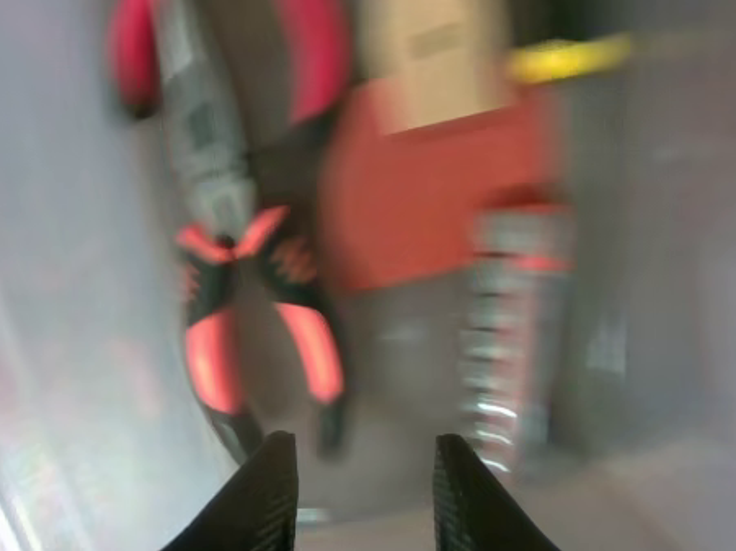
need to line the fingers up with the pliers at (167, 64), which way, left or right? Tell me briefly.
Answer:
Left, I think.
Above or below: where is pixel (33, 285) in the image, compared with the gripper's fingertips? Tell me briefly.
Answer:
Pixel (33, 285) appears above the gripper's fingertips in the image.
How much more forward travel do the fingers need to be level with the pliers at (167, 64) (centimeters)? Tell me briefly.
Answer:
The pliers at (167, 64): 11.6 cm.
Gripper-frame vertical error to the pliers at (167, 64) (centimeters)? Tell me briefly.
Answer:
That's 5.9 cm up, gripper frame.
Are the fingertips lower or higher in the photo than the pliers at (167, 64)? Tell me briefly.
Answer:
In the photo, the fingertips appear lower than the pliers at (167, 64).
